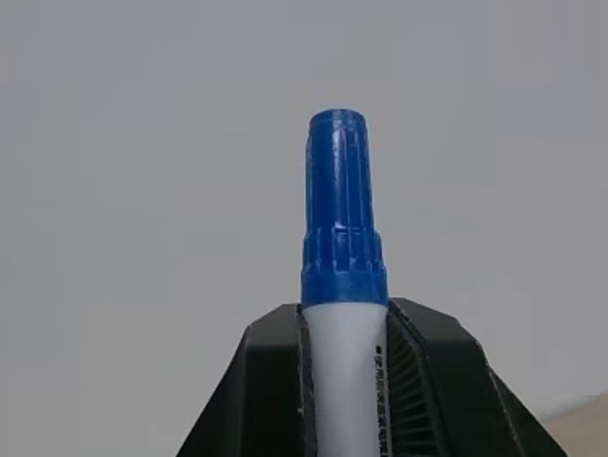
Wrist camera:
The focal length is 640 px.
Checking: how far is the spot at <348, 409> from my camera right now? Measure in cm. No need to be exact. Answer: Around 9 centimetres.
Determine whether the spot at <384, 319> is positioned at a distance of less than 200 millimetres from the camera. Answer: Yes
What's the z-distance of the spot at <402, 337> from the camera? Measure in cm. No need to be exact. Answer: 8 centimetres or so.
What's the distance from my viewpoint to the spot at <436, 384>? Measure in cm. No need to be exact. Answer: Looks like 7 centimetres.
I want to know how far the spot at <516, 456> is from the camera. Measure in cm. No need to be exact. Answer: Depth: 6 centimetres.
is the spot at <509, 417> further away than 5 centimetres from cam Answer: Yes
